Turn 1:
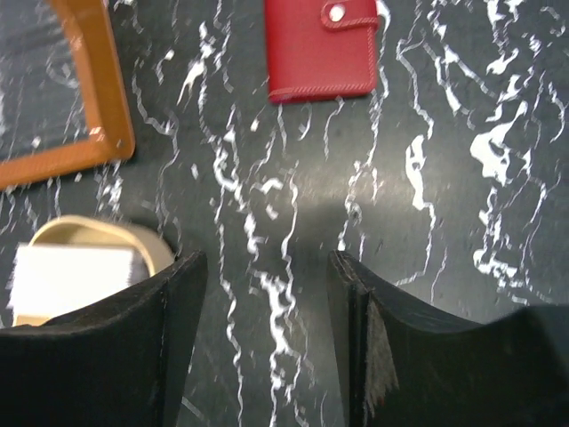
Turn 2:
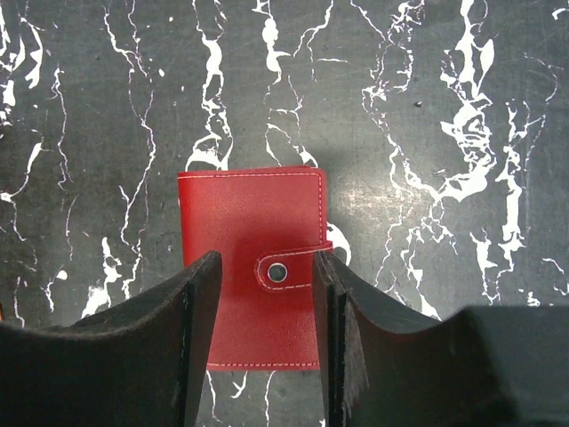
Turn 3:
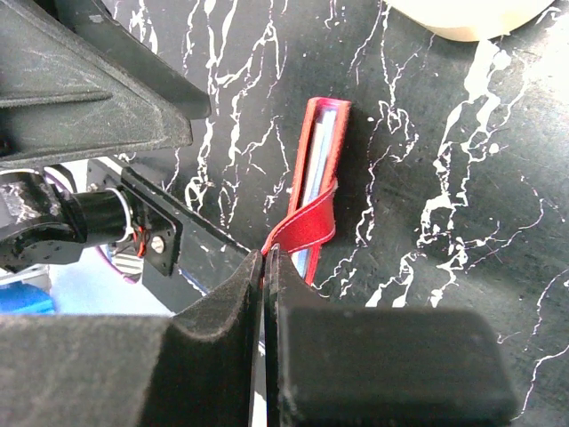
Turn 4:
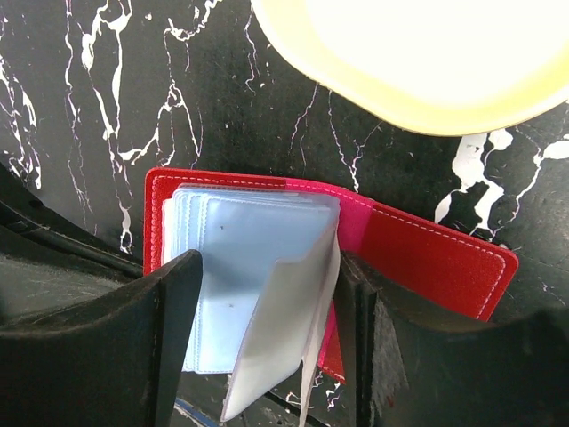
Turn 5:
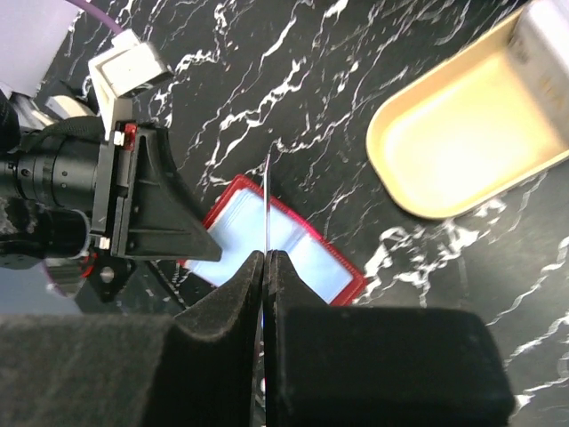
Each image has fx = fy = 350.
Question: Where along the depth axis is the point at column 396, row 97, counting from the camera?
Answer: approximately 26.7 centimeters

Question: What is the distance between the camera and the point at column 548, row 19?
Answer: approximately 21.5 centimeters

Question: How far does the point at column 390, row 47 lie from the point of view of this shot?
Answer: approximately 31.5 centimeters

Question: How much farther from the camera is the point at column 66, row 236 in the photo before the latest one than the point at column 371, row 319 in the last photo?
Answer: 12.0 centimeters

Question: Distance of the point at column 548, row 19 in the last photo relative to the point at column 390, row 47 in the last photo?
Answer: approximately 12.5 centimeters

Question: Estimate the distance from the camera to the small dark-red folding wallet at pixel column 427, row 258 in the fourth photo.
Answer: approximately 14.6 centimeters

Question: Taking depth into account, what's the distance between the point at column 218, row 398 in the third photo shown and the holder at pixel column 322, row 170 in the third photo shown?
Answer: approximately 16.7 centimeters

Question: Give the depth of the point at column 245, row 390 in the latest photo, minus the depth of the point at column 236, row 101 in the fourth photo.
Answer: -10.6 centimeters

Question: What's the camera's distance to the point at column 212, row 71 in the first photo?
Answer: approximately 27.3 centimeters

